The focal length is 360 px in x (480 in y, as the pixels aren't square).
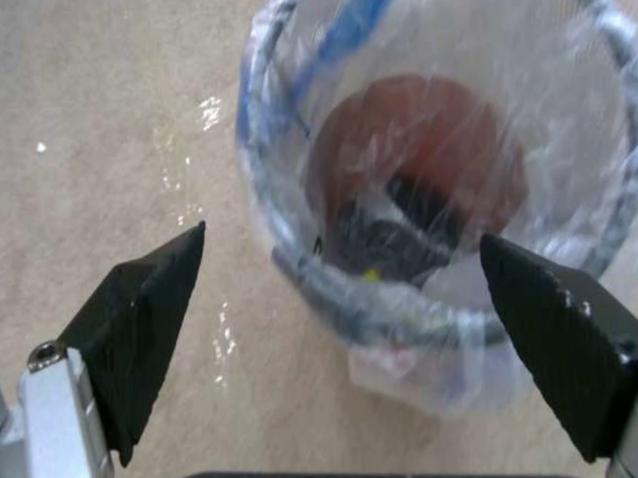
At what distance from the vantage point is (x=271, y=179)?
0.684ft

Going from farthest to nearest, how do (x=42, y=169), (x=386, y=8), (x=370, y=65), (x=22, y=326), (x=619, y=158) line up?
(x=42, y=169) → (x=22, y=326) → (x=370, y=65) → (x=386, y=8) → (x=619, y=158)

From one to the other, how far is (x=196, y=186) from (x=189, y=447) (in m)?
0.271

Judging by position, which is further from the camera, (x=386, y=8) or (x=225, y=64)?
(x=225, y=64)

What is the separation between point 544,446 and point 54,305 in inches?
25.01

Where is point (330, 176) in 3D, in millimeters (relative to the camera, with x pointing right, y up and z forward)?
(13, 49, 375)

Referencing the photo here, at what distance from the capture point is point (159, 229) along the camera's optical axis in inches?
20.23

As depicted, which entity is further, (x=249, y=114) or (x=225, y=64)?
(x=225, y=64)

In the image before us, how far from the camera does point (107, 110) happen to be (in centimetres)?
59.3

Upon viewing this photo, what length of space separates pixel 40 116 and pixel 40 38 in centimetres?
15.3

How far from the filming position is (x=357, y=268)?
0.431m

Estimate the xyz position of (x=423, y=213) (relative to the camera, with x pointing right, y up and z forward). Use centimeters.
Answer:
(11.8, 2.2, 40.2)

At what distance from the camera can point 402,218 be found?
0.423m

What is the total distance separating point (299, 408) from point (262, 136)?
0.283 meters

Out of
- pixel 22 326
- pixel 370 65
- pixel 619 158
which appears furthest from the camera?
pixel 22 326

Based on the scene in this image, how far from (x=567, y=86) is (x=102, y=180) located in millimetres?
594

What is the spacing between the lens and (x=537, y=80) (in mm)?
241

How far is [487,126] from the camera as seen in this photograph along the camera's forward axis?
291 millimetres

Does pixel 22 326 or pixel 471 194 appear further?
pixel 22 326

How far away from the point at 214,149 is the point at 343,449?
36.8 centimetres

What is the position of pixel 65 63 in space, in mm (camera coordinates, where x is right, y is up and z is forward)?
(-462, 241, 639)

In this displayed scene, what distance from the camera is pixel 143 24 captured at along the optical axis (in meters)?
0.645

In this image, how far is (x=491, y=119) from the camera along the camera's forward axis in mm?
285
